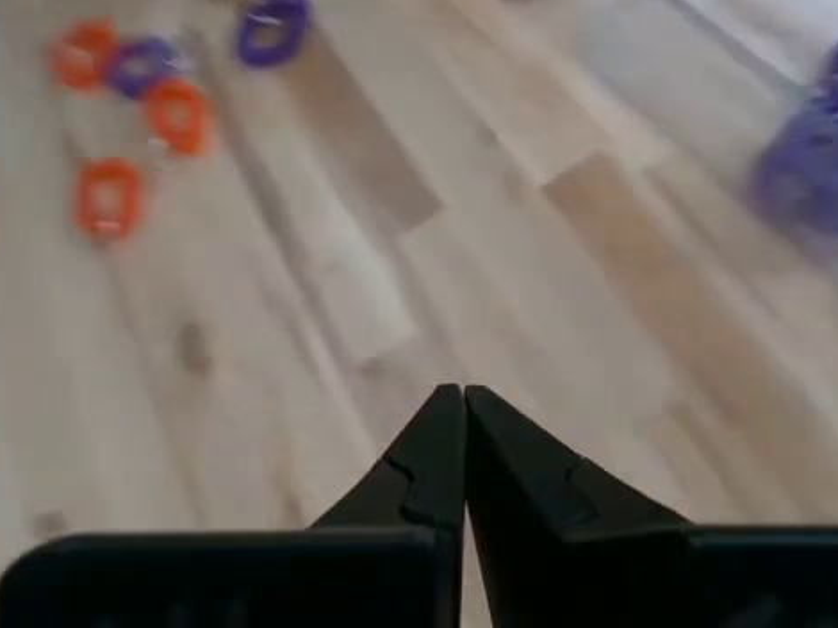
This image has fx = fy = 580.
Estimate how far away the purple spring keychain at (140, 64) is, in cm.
41.3
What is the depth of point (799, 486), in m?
0.227
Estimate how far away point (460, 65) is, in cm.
33.2
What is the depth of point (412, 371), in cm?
27.9
